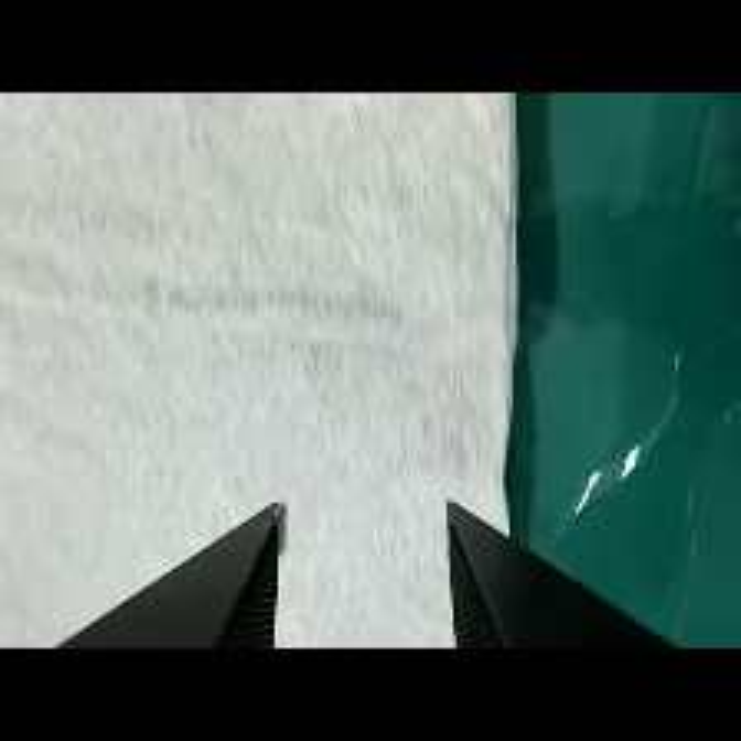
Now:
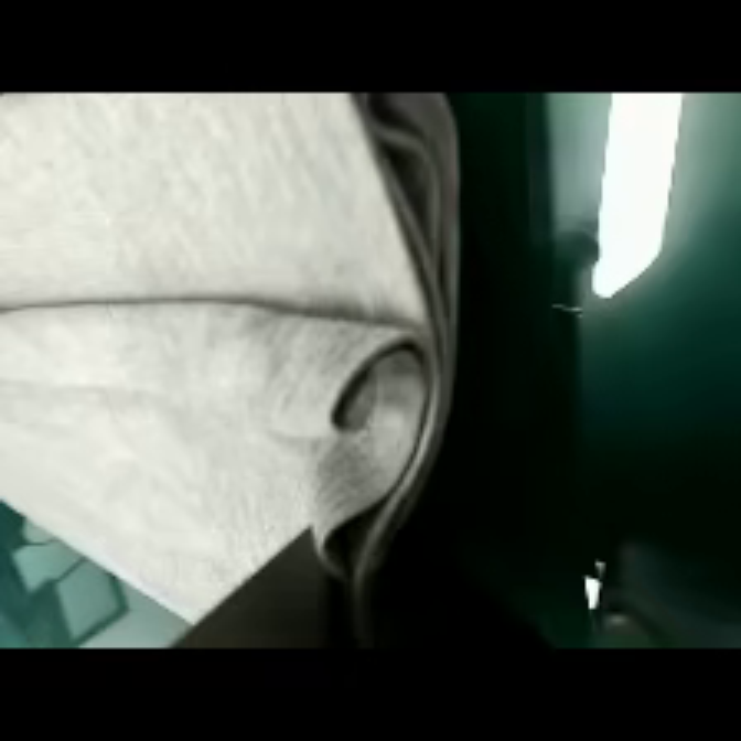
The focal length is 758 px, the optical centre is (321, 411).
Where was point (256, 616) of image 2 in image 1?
on the gripper
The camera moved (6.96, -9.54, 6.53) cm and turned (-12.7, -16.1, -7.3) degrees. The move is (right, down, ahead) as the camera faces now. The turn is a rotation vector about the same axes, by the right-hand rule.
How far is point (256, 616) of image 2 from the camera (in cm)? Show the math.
Same point in image 1: it moves with the camera, so can't triangulate
Depth ≈ 11.2 cm
